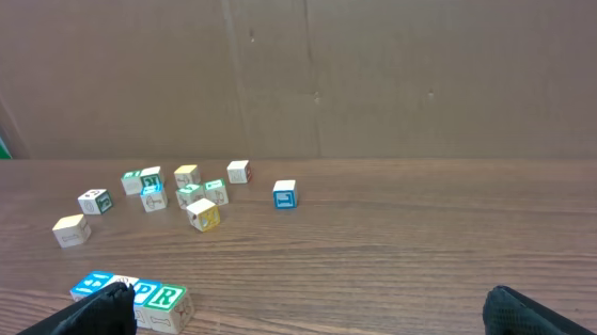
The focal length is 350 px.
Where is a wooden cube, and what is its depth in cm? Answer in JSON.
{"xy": [202, 210], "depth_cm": 45.8}
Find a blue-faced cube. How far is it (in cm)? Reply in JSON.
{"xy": [285, 186], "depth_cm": 49.6}
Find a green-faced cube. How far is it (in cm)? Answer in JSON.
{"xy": [169, 308], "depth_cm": 30.6}
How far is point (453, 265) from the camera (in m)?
0.362
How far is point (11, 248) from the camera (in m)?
0.478
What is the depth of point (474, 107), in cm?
55.3
